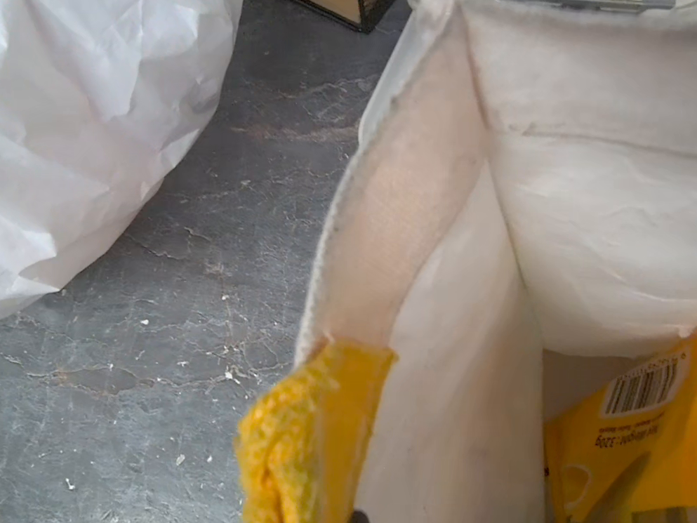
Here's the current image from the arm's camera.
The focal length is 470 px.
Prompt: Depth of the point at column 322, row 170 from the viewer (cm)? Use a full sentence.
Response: The point at column 322, row 170 appears at a camera distance of 32.8 centimetres.

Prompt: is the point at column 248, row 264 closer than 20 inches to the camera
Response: Yes.

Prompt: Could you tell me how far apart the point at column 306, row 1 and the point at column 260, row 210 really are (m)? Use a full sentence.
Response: The distance separating the point at column 306, row 1 and the point at column 260, row 210 is roughly 0.163 metres.

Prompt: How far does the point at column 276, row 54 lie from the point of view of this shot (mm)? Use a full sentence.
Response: The depth of the point at column 276, row 54 is 366 millimetres.

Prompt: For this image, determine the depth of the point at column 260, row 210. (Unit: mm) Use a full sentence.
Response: The point at column 260, row 210 has a depth from the camera of 326 millimetres.

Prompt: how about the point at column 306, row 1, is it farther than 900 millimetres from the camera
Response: No.

